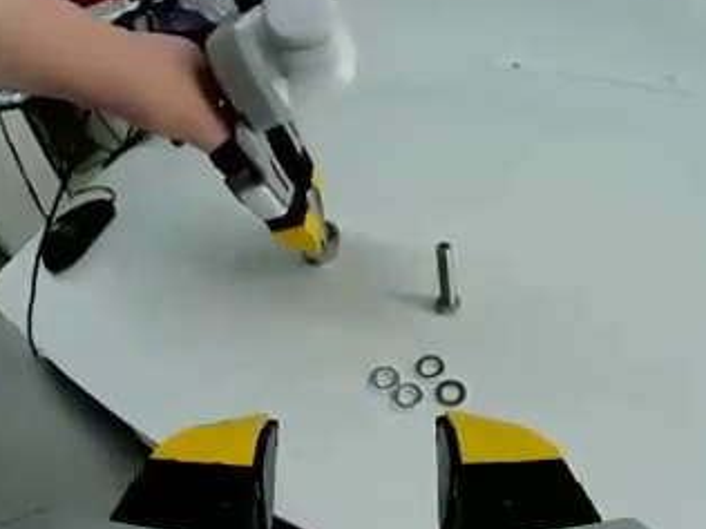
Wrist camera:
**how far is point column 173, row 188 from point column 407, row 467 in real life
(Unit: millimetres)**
412 mm

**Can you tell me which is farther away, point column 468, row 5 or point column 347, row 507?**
point column 468, row 5

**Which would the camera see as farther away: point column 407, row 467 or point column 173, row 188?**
point column 173, row 188

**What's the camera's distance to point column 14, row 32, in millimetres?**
168 mm

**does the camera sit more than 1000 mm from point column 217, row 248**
no

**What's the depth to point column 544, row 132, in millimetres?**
457 mm

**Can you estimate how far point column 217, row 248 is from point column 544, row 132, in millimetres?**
351 mm

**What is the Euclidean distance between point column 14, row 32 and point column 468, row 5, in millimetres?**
839 mm

